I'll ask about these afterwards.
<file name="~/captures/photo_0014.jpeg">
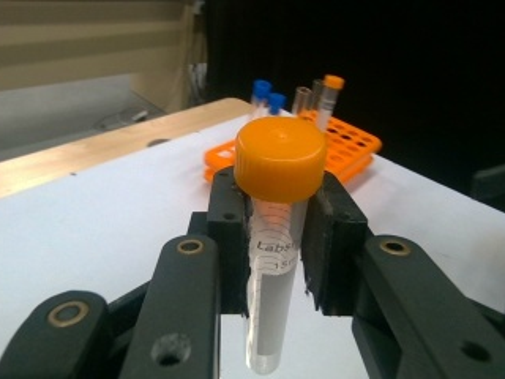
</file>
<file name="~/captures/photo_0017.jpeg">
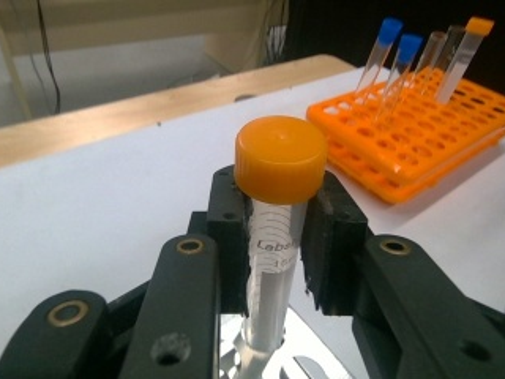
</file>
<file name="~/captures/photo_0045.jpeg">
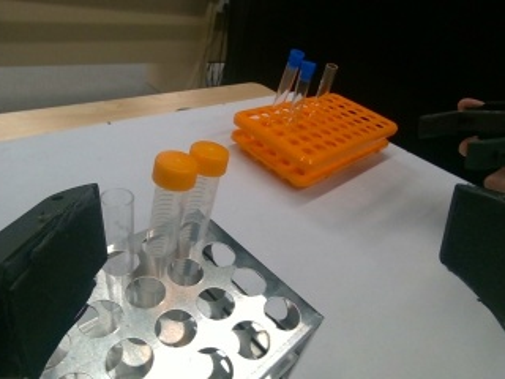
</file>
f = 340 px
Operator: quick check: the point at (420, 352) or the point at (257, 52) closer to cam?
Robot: the point at (420, 352)
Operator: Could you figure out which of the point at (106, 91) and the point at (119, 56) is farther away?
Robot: the point at (106, 91)
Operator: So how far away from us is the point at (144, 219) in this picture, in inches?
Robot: 12.0 inches
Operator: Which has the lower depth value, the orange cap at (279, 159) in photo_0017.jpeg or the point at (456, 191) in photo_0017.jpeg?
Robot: the orange cap at (279, 159) in photo_0017.jpeg
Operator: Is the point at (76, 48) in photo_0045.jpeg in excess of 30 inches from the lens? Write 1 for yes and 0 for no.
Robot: 1
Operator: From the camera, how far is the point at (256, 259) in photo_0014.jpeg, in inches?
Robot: 3.9 inches
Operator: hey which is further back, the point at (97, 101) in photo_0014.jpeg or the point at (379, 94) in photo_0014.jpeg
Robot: the point at (97, 101) in photo_0014.jpeg
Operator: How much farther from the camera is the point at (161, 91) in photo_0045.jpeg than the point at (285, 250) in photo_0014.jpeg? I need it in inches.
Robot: 81.5 inches
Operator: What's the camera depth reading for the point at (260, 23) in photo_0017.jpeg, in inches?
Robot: 68.2 inches
